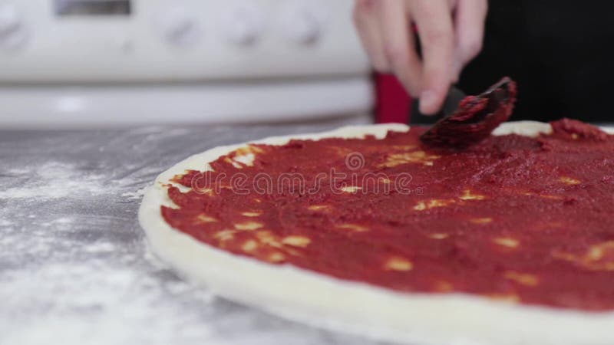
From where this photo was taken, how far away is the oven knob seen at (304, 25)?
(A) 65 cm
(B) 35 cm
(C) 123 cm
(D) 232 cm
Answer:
C
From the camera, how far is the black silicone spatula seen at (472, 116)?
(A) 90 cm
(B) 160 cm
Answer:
A
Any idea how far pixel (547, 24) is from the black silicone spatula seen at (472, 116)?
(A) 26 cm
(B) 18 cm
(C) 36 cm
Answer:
A
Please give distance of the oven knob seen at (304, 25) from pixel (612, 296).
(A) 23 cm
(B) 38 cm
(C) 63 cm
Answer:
C
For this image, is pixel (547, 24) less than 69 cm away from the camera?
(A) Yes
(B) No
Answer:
B
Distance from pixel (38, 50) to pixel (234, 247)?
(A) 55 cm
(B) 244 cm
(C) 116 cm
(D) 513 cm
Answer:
A
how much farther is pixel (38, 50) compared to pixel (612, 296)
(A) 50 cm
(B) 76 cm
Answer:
A
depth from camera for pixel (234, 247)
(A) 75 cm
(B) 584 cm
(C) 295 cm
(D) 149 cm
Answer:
A
